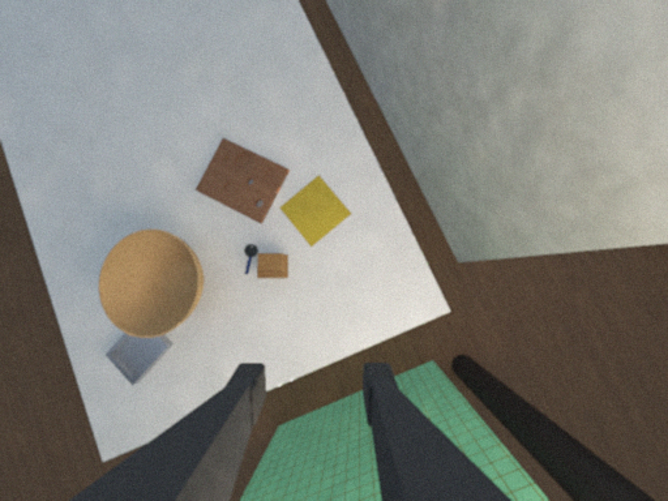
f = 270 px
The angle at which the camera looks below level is 83 degrees.
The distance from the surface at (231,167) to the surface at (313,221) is 18.0 cm.
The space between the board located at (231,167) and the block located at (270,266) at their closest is 5.5 cm.
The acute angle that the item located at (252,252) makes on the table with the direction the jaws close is 70 degrees.
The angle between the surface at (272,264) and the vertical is 90 degrees.
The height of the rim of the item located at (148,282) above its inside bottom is 7.3 cm.
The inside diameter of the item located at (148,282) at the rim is 16.0 cm.
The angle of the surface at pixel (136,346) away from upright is 90 degrees.
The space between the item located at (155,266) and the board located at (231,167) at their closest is 9.5 cm.
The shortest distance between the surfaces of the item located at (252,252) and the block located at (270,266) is 1.6 cm.
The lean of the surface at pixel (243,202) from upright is 89 degrees.
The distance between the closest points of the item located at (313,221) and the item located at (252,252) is 7.5 cm.
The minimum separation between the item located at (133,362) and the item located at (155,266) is 3.6 cm.
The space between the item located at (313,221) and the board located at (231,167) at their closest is 1.5 cm.
